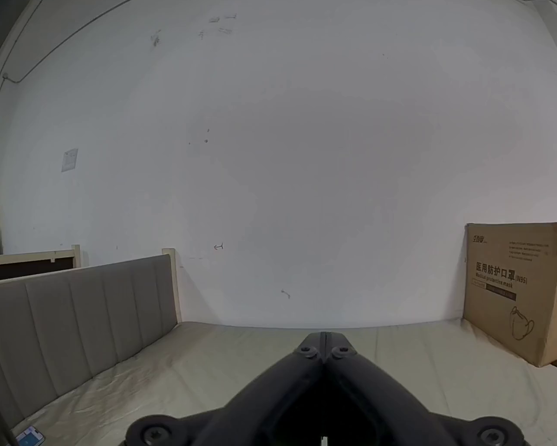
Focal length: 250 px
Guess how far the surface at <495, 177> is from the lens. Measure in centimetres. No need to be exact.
95 cm.
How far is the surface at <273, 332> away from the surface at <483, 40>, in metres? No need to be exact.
2.23 m.
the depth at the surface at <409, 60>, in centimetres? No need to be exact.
104 cm.
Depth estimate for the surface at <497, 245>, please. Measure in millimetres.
726 mm.
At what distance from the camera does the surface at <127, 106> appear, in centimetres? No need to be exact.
135 cm.
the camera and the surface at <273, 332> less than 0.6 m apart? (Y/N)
N.
